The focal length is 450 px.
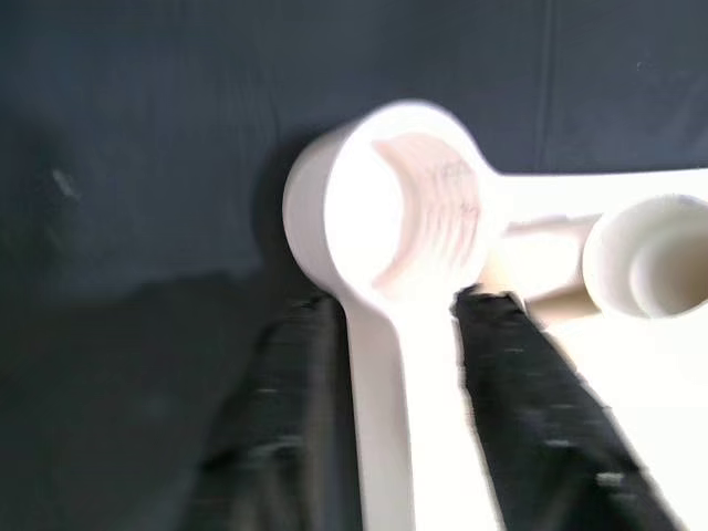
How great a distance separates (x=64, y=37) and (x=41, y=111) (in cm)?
2.0

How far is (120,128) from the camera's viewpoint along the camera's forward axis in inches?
4.81

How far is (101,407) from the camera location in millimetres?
129

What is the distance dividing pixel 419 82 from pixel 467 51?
29 mm

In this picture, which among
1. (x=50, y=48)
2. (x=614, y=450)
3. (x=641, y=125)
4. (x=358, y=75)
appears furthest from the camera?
(x=641, y=125)

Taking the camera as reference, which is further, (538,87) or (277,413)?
(538,87)

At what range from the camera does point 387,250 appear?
0.150m

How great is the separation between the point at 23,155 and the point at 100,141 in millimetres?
18

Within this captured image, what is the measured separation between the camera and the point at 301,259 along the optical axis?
0.460ft

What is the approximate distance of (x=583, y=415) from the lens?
0.063 meters

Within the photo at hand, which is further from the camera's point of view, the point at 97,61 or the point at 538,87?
the point at 538,87

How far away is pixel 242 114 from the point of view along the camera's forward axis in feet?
0.459

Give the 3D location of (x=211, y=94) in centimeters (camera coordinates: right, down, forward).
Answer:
(-4.3, -5.0, 13.4)

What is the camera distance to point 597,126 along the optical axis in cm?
22.6

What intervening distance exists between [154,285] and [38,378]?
3.7 centimetres

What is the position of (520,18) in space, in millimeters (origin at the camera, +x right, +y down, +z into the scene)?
(72, -106, 194)

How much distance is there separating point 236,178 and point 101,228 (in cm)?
4.1

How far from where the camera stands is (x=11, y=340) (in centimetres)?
11.5

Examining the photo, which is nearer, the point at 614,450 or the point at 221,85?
the point at 614,450

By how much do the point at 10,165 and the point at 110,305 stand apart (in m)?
0.043

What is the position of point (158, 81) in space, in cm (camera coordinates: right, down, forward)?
(-5.5, -5.1, 12.6)

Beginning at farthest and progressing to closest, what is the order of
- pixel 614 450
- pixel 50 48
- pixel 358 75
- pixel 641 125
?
pixel 641 125 → pixel 358 75 → pixel 50 48 → pixel 614 450

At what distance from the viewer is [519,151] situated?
0.659 feet
